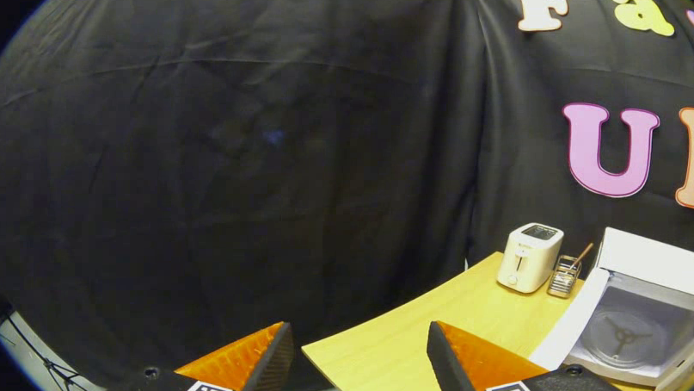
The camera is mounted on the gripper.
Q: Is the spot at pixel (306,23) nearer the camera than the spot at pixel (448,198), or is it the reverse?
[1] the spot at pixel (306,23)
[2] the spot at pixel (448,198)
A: [1]
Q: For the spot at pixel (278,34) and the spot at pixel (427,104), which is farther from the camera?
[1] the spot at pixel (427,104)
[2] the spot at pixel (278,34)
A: [1]
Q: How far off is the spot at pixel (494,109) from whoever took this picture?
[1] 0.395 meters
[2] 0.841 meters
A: [2]
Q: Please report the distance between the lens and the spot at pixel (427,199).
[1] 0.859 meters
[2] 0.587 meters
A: [1]
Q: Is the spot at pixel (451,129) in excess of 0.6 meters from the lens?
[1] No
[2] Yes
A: [2]
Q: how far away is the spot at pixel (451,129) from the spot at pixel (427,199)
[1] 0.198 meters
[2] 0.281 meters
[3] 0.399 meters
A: [2]
